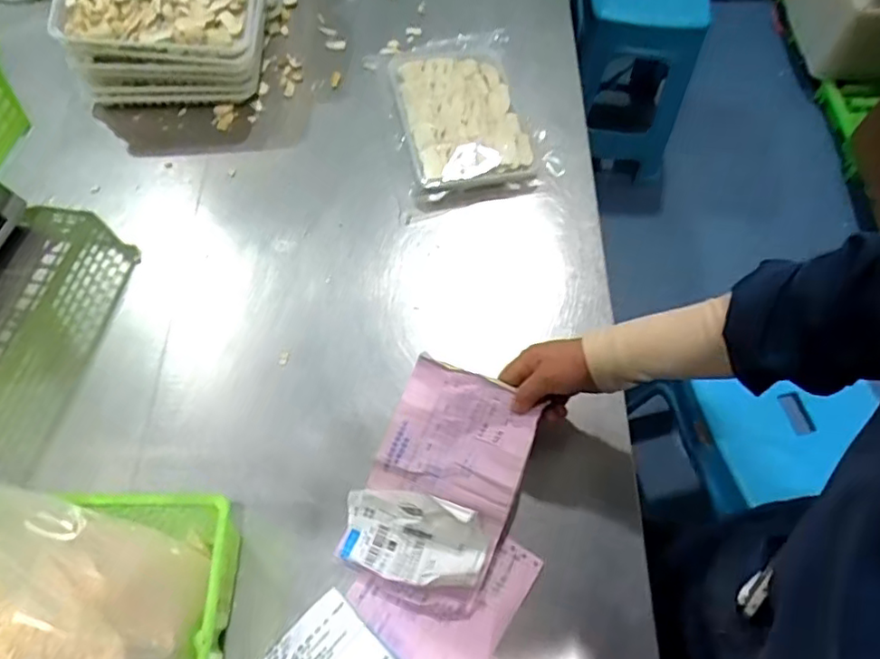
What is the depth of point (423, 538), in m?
0.546
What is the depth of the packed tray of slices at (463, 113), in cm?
83.6
